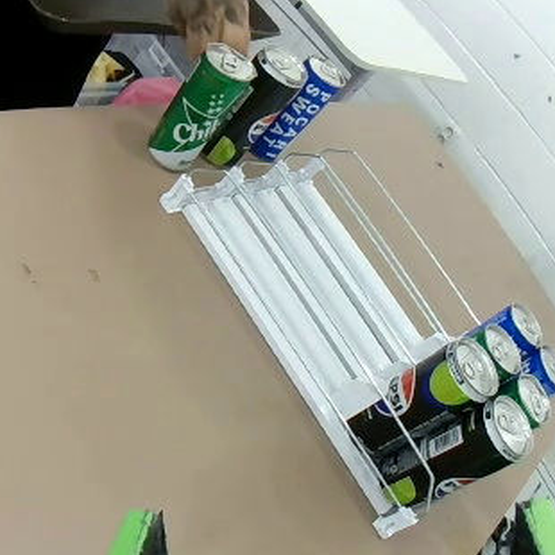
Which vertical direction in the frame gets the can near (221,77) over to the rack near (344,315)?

down

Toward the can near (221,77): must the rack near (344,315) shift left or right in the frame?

left

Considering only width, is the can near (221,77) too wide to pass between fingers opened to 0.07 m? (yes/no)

no

